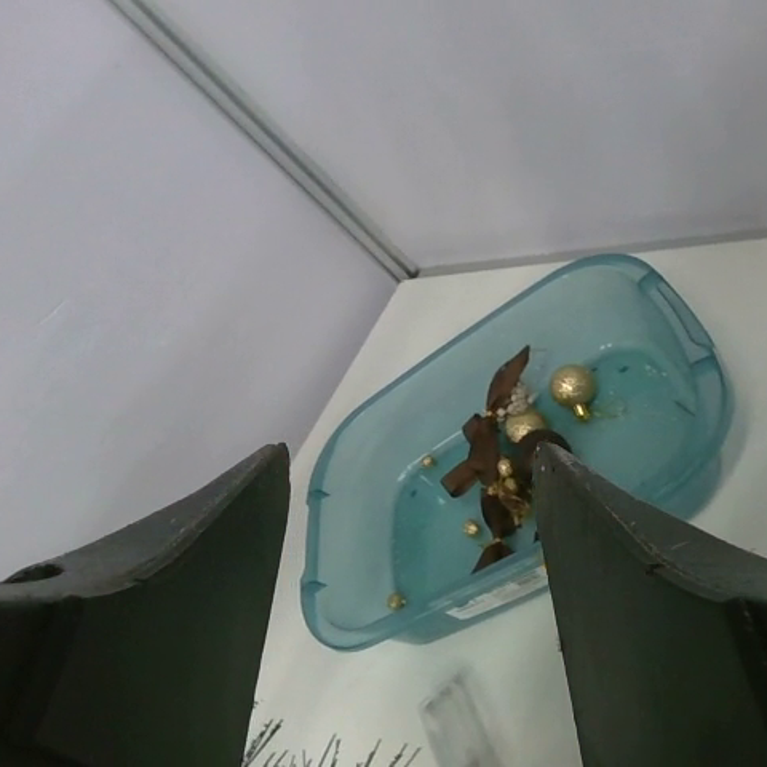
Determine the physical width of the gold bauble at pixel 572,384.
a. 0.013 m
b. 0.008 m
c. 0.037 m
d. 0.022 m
c
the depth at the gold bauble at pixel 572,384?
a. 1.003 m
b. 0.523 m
b
